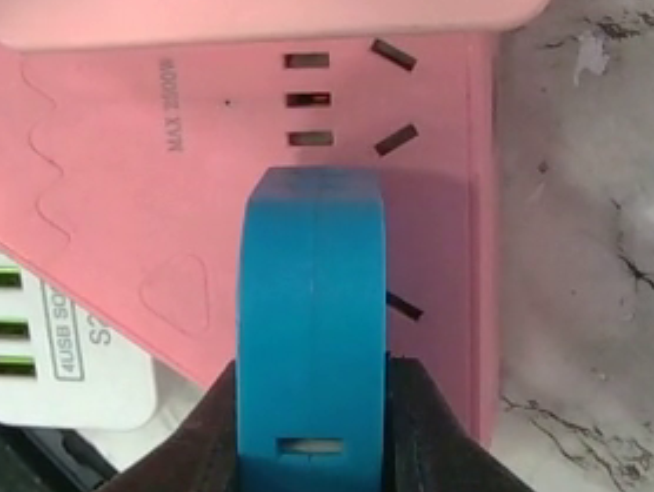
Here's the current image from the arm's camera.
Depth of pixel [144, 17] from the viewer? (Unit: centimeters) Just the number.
9.4
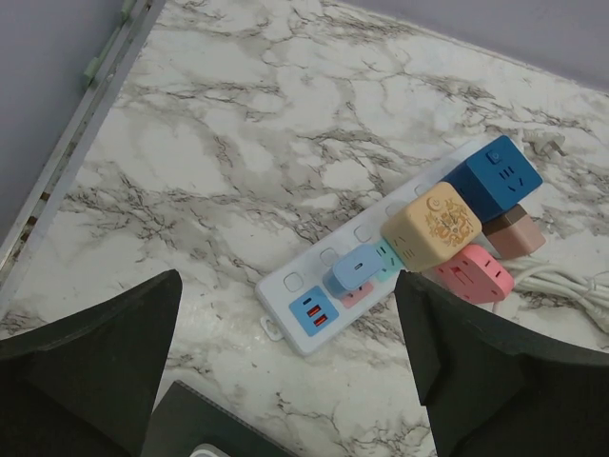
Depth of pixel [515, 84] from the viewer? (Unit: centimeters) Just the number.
50.5
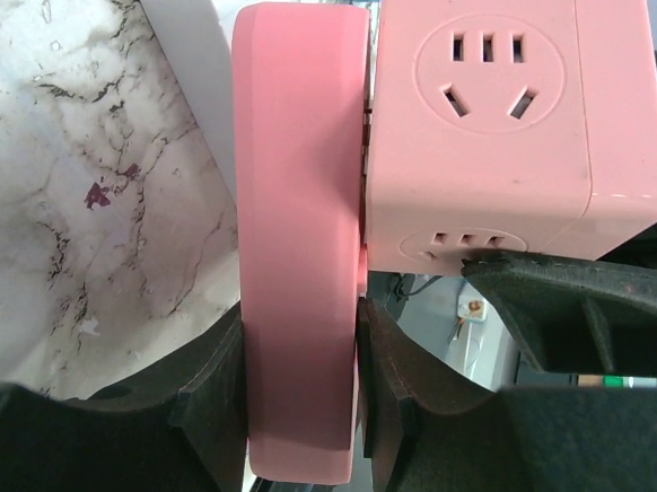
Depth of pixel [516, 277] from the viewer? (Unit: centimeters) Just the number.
10.7
